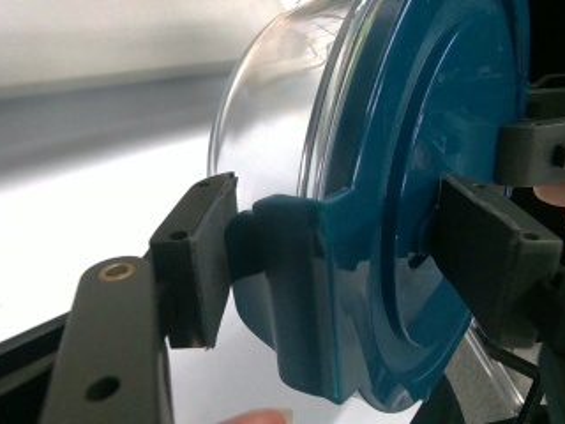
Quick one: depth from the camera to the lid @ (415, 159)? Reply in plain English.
It's roughly 9.7 centimeters from the lens.
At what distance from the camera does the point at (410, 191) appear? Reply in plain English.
9.7 centimeters from the camera.
